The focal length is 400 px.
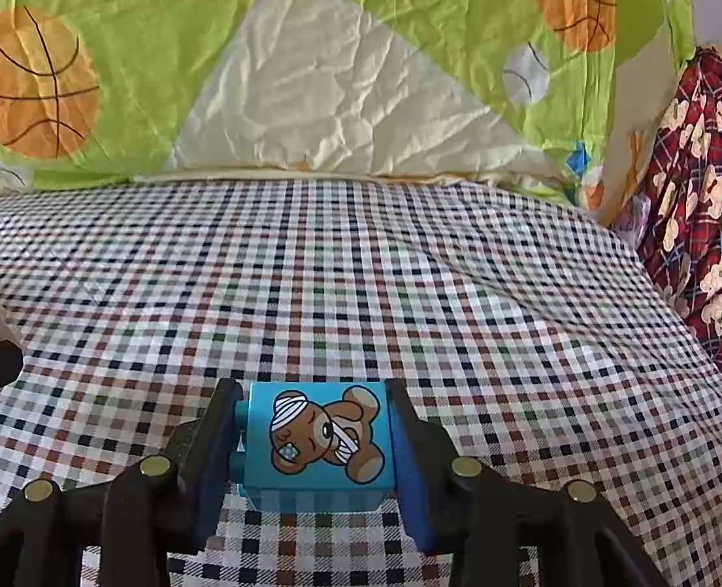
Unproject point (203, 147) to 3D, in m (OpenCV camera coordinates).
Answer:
(-0.139, -0.132, 0.325)

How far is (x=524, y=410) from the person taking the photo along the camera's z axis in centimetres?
19.3

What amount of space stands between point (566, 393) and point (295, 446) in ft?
0.574

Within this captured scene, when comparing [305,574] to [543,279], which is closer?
[305,574]

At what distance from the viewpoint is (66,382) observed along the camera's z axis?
0.532 ft

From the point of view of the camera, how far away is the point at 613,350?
0.231m

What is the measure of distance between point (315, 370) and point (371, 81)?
0.260 m

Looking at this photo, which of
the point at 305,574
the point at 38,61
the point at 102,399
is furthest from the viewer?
the point at 38,61

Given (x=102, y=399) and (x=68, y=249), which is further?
(x=68, y=249)

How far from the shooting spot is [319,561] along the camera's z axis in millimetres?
123

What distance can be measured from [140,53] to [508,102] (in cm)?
34.8

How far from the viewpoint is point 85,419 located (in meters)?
0.149

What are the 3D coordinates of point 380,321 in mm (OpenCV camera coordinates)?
(12, 16, 236)

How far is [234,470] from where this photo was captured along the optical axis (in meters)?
0.090

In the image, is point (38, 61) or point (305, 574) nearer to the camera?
point (305, 574)

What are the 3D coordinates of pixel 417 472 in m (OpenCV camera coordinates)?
(0.013, 0.037, 0.077)

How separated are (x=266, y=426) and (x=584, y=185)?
46.6 cm

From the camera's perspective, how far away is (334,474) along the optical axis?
91 millimetres

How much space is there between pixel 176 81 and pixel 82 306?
0.667 feet

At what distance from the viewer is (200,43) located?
26.5 cm

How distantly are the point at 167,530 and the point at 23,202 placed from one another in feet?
1.367

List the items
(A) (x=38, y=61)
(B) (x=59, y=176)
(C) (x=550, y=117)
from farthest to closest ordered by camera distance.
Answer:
(C) (x=550, y=117) → (B) (x=59, y=176) → (A) (x=38, y=61)

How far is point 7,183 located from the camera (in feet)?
0.958
